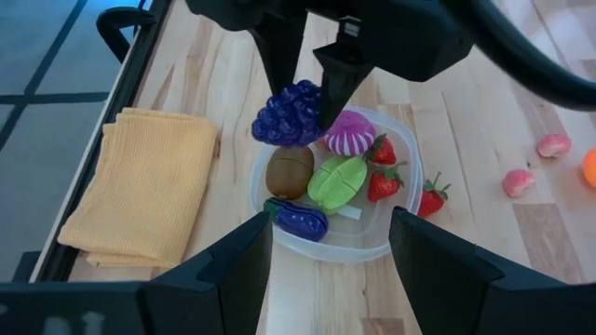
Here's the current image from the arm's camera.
gripper tip distance to the brown fruit at (291, 164) (m) ... 0.208
the red strawberry at (435, 195) sideways correction (m) ... 0.127 right
gripper approach distance the red strawberry at (435, 195) (m) ... 0.185
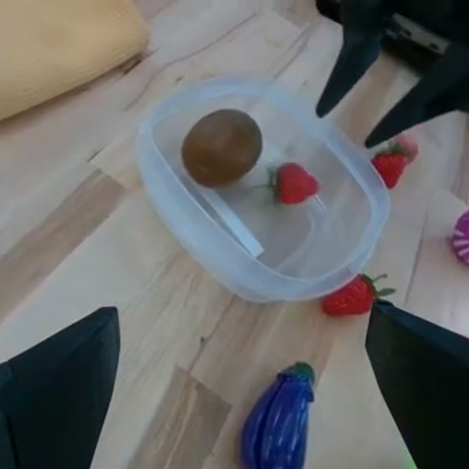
gripper tip distance to the brown fruit at (220, 149) (m) ... 0.206
the toy eggplant at (275, 426) sideways correction (m) ... 0.028 right
gripper approach distance the toy eggplant at (275, 426) (m) ... 0.084
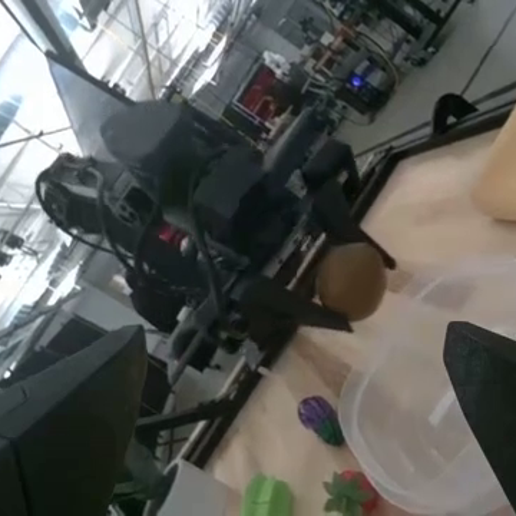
gripper tip distance to the small red strawberry at (351, 489) (m) ... 0.296
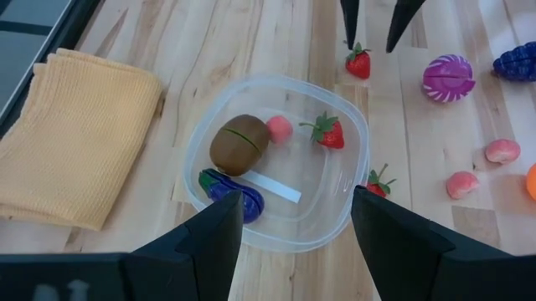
gripper tip distance to the purple eggplant at (216, 183) (m) ... 0.168
